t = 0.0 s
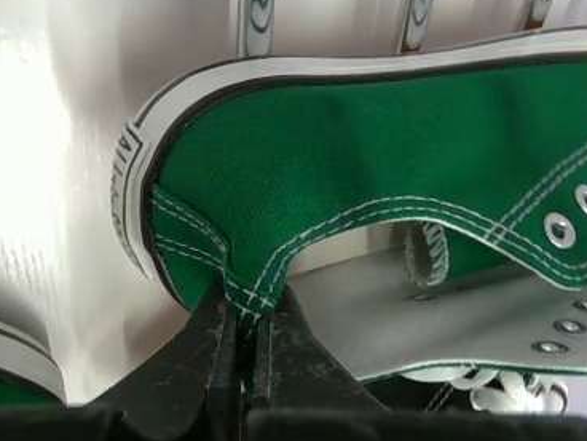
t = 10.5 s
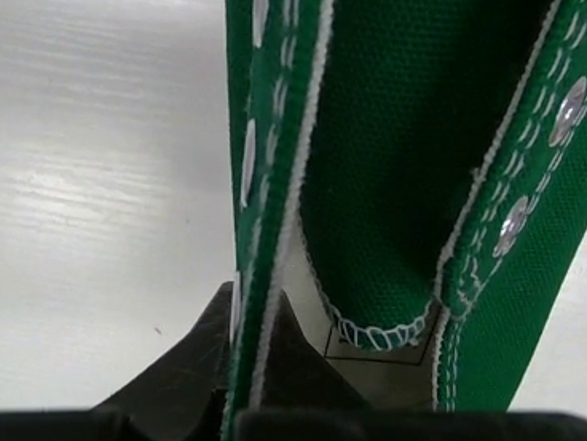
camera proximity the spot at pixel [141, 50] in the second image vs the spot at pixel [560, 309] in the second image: the spot at pixel [141, 50] in the second image
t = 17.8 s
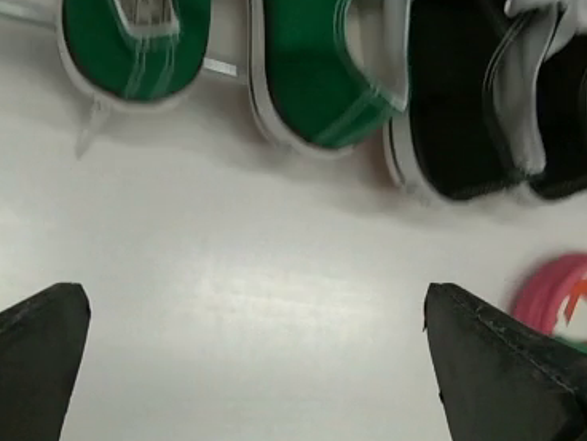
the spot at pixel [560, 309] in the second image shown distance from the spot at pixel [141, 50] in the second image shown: 22.5 cm
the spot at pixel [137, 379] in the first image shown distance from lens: 8.7 cm
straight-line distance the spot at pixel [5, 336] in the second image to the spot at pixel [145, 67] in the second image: 13.5 cm
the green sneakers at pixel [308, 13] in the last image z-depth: 30.3 cm
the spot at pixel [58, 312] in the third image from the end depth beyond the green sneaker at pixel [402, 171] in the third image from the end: 8.0 cm
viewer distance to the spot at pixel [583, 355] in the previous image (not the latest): 31.2 cm
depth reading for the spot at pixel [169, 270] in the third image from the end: 13.3 cm
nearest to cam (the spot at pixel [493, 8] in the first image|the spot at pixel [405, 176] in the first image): the spot at pixel [405, 176] in the first image
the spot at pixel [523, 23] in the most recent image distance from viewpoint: 33.0 cm
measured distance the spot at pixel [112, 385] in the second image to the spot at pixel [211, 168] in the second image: 11.4 cm
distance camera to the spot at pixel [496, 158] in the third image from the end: 15.7 cm
